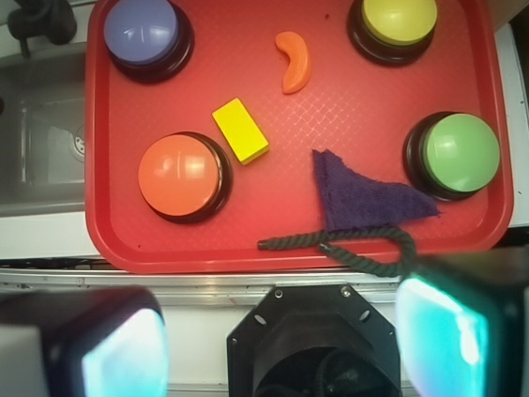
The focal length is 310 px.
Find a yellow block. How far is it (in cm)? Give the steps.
Pixel: (240, 131)
Edge pixels: (224, 105), (257, 157)
Size in the image = √((257 − 224)² + (157 − 105)²) = 62 px
Actual size ≈ 6.0 cm
Distance = focal length × actual size / size in the image = 310 × 6.0 / 62 = 30.0 cm
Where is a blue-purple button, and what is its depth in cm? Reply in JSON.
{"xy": [143, 30], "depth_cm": 28.4}
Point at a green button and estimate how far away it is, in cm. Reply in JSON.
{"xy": [459, 152], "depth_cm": 27.6}
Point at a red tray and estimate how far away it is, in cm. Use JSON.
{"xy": [281, 152], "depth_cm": 30.6}
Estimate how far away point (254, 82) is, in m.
0.31
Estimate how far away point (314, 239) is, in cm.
29.7
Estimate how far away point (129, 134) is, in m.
0.31
